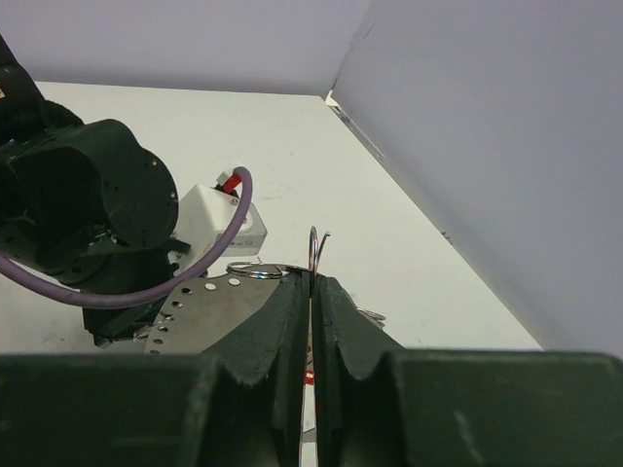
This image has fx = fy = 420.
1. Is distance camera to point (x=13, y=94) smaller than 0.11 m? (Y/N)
N
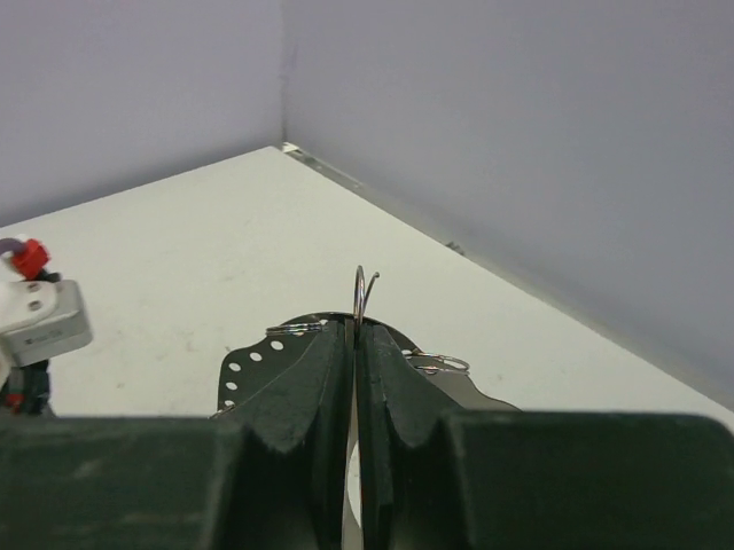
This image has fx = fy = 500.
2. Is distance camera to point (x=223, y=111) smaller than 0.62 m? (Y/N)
N
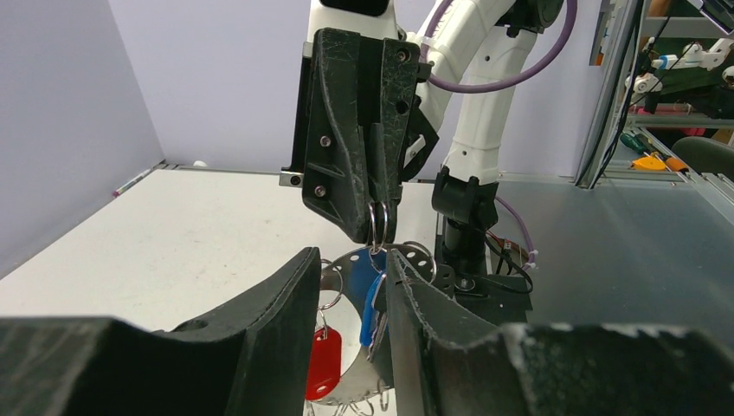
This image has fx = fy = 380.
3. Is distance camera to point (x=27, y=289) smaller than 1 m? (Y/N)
Y
